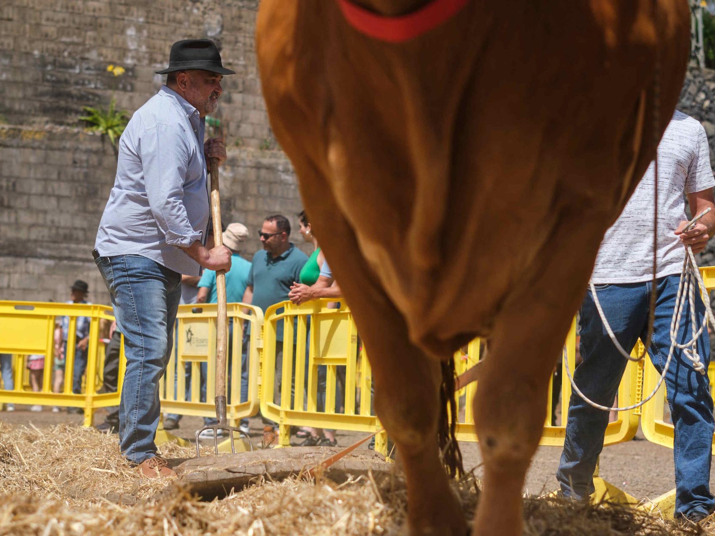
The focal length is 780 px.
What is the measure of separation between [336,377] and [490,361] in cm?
438

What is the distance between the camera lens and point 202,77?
15.1ft

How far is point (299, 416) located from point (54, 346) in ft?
11.9

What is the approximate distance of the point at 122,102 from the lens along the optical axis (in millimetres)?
15560

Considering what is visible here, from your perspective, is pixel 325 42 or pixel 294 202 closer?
pixel 325 42

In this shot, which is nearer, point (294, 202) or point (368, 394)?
point (368, 394)

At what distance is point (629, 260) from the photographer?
3694 millimetres

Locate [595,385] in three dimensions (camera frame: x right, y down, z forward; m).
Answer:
(1.09, 0.54, 3.59)

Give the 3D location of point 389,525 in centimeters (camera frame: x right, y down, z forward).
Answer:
(9, 73, 221)

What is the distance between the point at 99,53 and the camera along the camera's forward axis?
15.5 m

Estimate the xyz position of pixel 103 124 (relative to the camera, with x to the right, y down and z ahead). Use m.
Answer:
(-4.93, -2.79, 15.01)

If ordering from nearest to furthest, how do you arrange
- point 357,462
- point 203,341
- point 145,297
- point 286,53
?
point 286,53 → point 357,462 → point 145,297 → point 203,341

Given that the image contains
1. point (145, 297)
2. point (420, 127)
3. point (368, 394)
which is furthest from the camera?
point (368, 394)

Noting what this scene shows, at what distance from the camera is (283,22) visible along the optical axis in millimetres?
1873

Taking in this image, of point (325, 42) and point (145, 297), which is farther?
point (145, 297)

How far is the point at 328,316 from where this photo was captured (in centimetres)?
587

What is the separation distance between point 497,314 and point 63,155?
14.4m

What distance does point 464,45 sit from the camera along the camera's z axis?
1432mm

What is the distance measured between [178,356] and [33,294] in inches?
331

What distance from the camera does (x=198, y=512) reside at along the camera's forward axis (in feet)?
7.13

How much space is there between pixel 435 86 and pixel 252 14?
1621 centimetres

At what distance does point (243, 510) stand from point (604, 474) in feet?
13.6

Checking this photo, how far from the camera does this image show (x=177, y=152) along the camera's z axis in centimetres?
423
